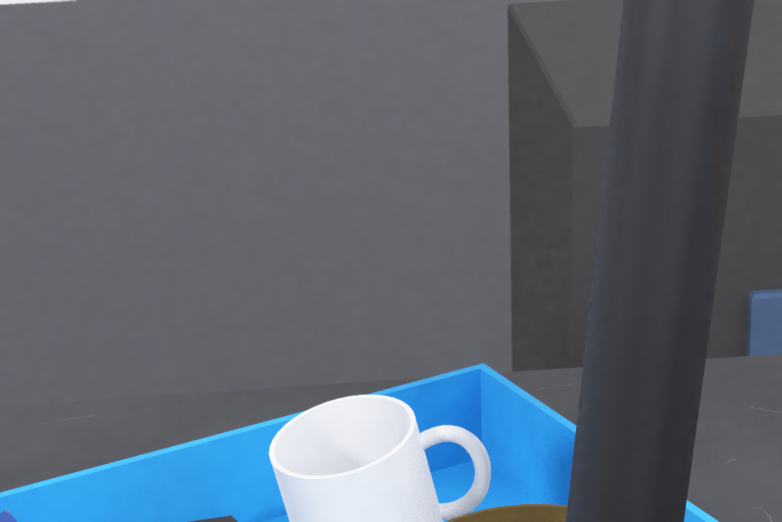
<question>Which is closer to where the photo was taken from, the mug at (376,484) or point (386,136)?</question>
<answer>The mug at (376,484)</answer>
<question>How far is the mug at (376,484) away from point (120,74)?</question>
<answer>3.73 metres</answer>
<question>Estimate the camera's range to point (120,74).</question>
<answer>4.87 metres</answer>
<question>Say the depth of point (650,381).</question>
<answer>0.88 metres</answer>
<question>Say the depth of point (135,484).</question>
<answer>1.41 metres</answer>
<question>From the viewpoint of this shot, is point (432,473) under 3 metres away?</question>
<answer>Yep</answer>
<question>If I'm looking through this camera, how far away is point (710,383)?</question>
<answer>1.66 metres</answer>
